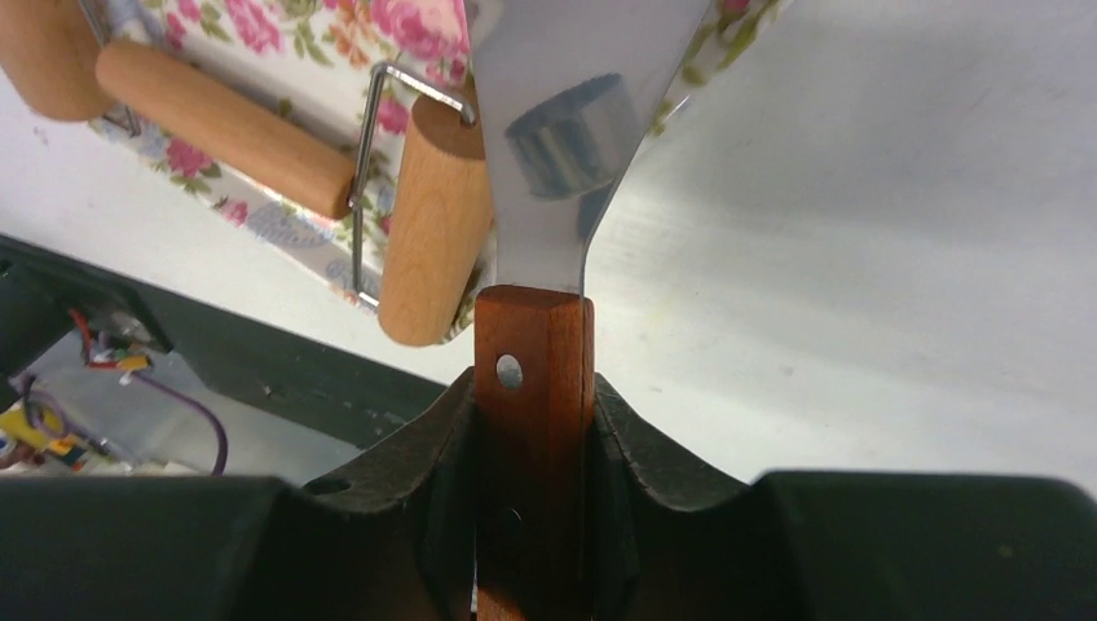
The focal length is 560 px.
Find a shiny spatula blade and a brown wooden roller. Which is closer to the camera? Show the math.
Shiny spatula blade: pixel (577, 58), depth ~ 10.9 cm
Brown wooden roller: pixel (440, 225), depth ~ 17.0 cm
Depths: 10.9 < 17.0
Closer to the camera: shiny spatula blade
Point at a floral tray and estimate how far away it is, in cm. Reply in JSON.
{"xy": [291, 51], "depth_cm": 17.7}
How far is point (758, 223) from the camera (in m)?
0.166
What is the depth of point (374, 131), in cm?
18.0
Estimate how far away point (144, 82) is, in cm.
18.3
